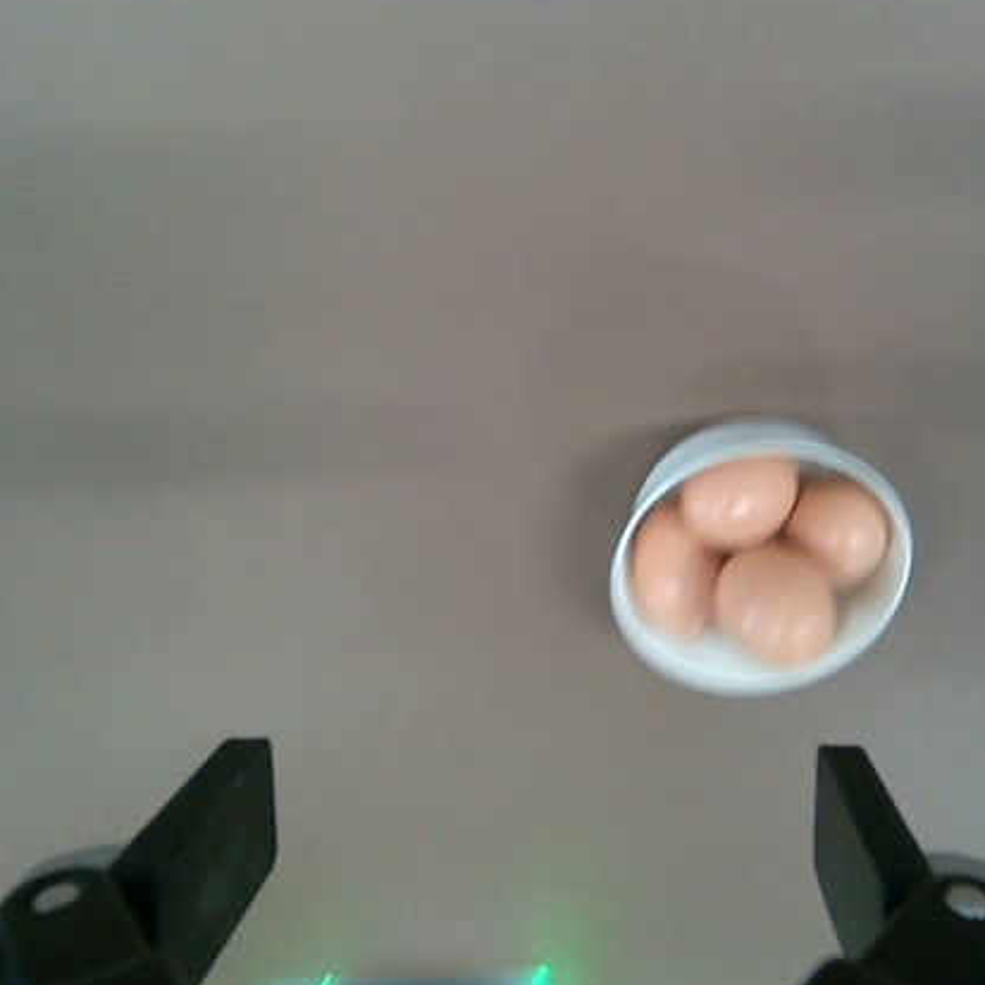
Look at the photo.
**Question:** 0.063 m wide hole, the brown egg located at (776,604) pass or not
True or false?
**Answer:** true

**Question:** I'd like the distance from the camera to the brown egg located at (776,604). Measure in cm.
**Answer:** ~34.2 cm

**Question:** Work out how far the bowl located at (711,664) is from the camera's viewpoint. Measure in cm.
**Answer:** ~39.1 cm

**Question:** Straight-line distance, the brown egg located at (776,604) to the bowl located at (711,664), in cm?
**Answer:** ~6.3 cm

